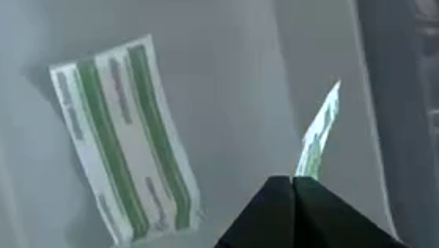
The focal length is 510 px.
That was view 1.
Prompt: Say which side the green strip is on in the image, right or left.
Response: left

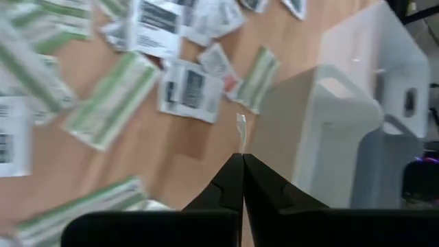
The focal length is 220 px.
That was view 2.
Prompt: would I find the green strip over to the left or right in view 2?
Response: left

